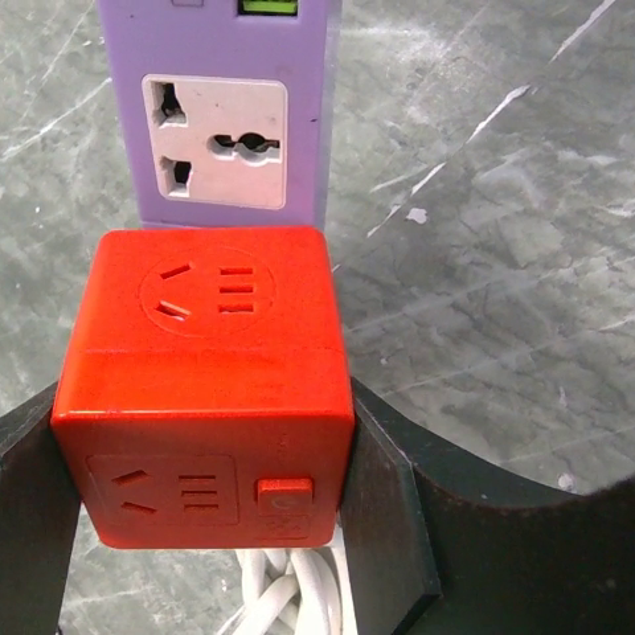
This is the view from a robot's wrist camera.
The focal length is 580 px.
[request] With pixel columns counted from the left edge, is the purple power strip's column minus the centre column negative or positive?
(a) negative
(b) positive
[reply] (a)
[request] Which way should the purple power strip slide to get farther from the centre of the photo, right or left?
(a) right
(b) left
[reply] (b)
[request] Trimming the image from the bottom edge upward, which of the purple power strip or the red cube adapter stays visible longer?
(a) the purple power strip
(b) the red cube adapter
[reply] (a)
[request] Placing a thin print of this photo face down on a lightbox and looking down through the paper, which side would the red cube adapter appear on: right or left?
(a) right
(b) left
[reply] (a)
